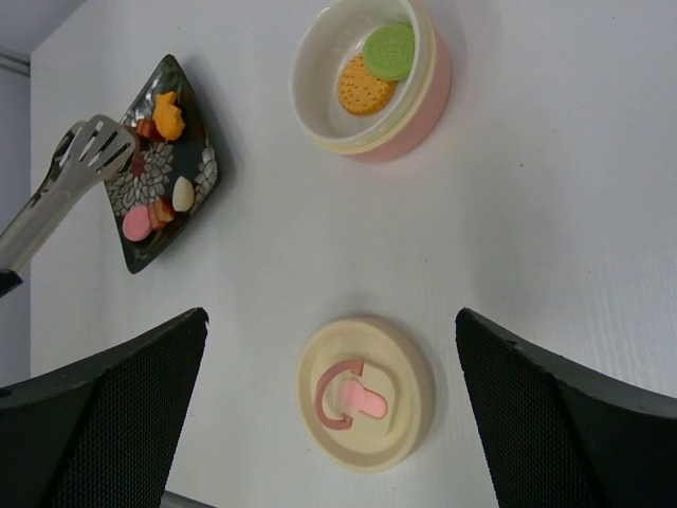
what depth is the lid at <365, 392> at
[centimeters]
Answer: 30.9 cm
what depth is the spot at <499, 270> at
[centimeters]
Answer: 27.6 cm
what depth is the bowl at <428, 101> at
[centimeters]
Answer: 27.7 cm
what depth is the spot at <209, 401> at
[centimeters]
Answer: 43.7 cm
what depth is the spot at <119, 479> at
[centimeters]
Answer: 9.0 cm
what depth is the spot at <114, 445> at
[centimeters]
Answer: 8.8 cm
